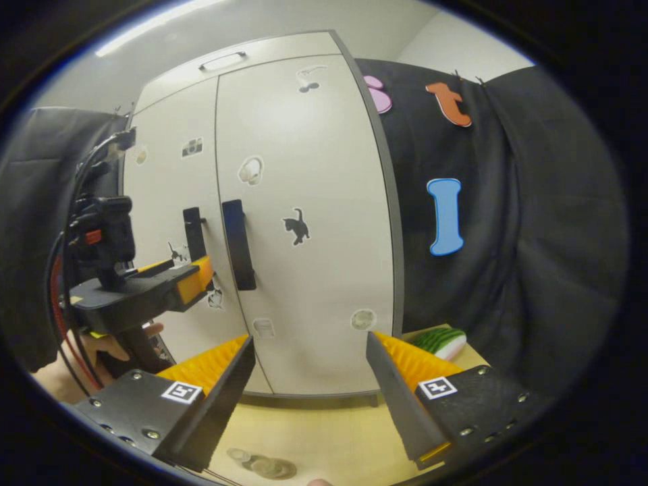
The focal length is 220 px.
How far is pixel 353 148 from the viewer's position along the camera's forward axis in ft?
0.936

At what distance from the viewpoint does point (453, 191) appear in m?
0.641

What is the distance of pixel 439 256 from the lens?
27.13 inches

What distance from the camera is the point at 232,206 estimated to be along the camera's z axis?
0.865ft

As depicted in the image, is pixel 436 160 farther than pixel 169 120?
Yes

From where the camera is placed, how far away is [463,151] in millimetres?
606

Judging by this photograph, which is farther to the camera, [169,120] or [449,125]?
[449,125]

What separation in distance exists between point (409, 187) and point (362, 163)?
1.425 ft

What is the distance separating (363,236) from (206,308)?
29.2 cm

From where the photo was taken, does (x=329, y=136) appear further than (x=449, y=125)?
No

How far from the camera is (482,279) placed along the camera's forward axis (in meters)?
0.689

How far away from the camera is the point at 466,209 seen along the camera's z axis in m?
0.650

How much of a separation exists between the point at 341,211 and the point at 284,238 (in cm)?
9.1

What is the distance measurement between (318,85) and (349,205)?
244 mm

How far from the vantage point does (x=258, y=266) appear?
306 mm

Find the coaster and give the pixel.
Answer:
[269, 466]

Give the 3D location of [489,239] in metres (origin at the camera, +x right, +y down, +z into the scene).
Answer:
(0.645, -0.019, 0.656)

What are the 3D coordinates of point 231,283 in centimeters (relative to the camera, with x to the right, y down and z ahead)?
(-14.3, 7.1, 30.9)
